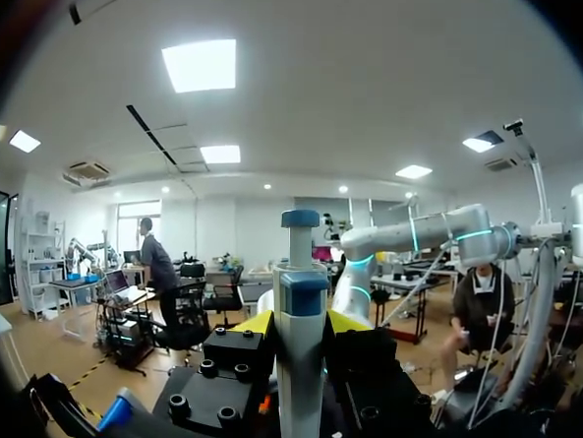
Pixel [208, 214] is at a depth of 504 cm.
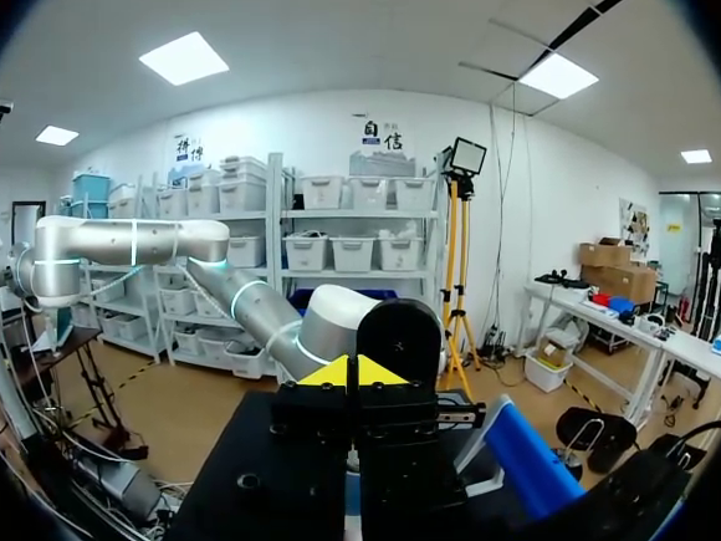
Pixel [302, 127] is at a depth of 214 cm.
